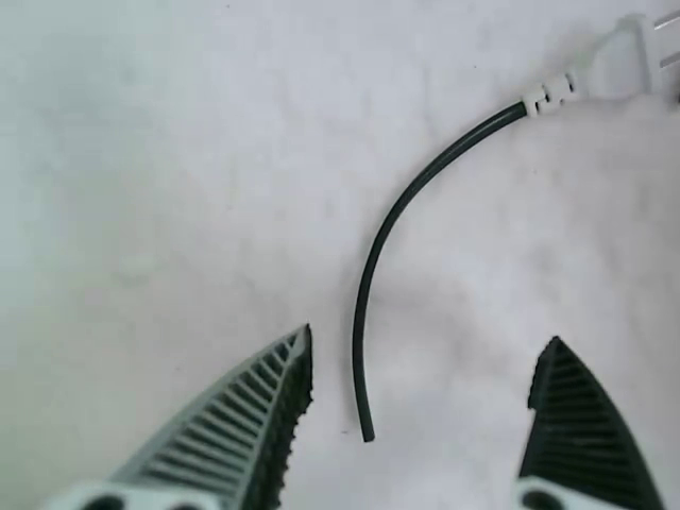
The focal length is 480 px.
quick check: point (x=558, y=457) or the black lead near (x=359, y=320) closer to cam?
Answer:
Point (x=558, y=457)
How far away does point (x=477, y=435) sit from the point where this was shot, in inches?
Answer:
5.9 in
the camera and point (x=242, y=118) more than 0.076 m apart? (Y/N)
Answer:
Y
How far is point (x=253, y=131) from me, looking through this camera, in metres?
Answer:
0.165 m
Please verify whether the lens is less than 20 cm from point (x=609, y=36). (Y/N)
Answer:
Y
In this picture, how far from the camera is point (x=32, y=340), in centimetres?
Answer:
17.1 cm
